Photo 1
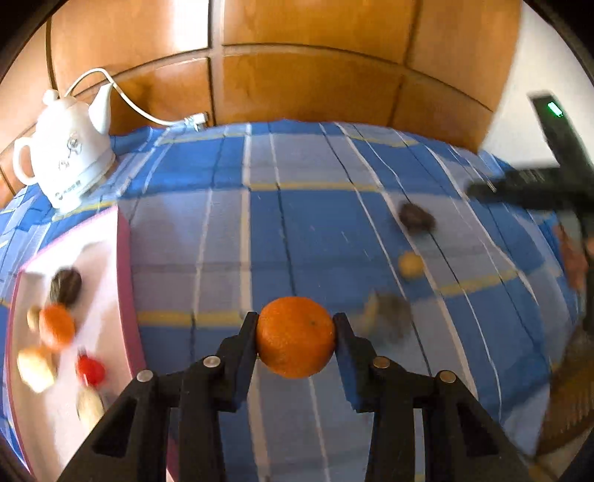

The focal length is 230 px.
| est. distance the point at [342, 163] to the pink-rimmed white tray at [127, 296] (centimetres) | 30.4 |
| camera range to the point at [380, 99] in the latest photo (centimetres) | 38.2 |
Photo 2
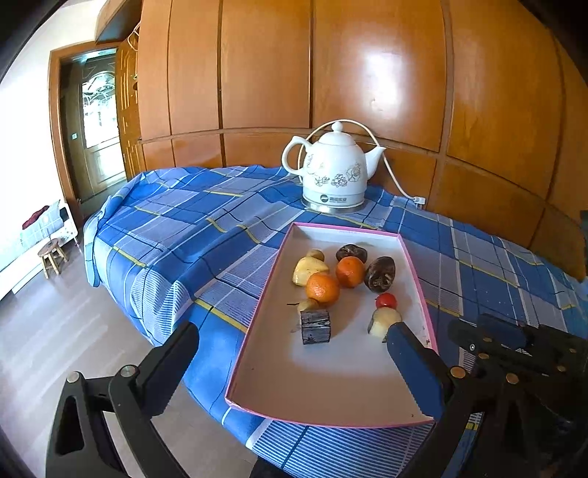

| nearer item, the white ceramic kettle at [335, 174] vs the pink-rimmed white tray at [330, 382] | pink-rimmed white tray |
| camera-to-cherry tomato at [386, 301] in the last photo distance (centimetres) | 24.1 |
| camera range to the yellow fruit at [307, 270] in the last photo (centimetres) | 28.3 |
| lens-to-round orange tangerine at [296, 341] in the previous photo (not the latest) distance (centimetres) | 9.0 |
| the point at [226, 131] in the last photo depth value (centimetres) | 74.4 |
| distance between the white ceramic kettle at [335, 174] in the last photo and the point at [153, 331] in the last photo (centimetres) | 43.2 |
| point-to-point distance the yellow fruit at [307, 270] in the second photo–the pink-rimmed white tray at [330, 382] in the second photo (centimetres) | 14.1 |
